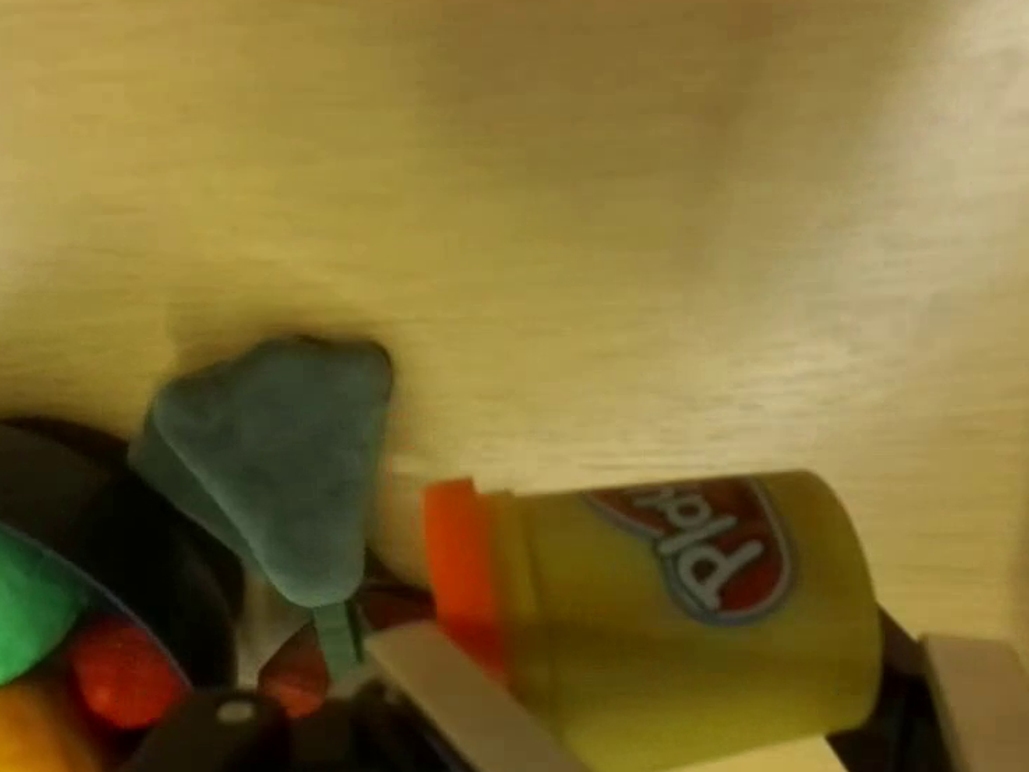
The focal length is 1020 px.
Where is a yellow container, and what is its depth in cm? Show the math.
Location: (666, 613)
Edges: (650, 485), (657, 770)
Apparent span = √((657 − 650)² + (770 − 485)²) = 285 px
Real span ≈ 3.9 cm
Depth = focal length × real span ÷ apparent span = 1020 × 3.9 ÷ 285 = 14.0 cm
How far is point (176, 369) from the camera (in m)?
0.32
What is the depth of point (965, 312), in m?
0.24
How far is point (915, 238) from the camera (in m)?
0.24
